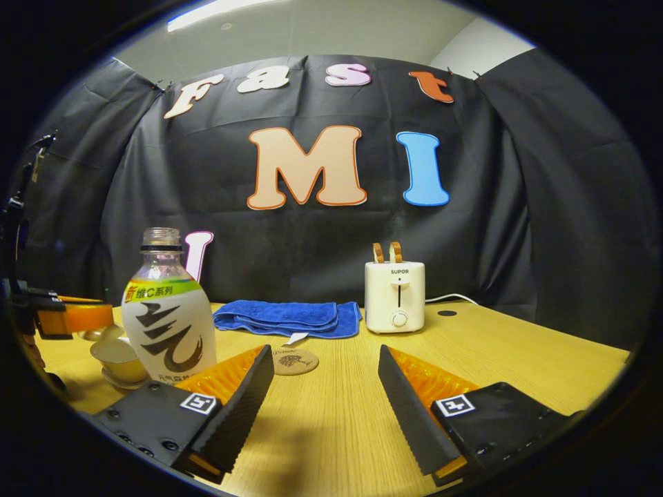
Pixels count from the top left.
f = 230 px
So how far is the white toaster at pixel (395, 295) from the folded blue towel at pixel (286, 317)? -> ~25.6 cm
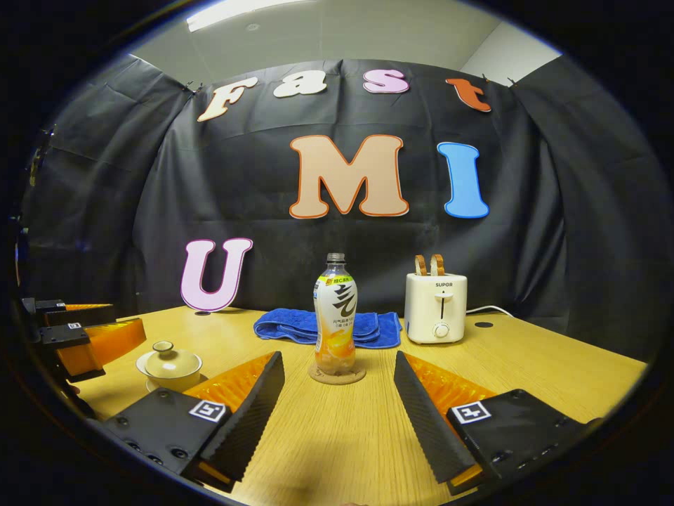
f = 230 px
So how far is the folded blue towel at pixel (295, 325) from the white toaster at pixel (435, 308)? -> ~32.5 cm
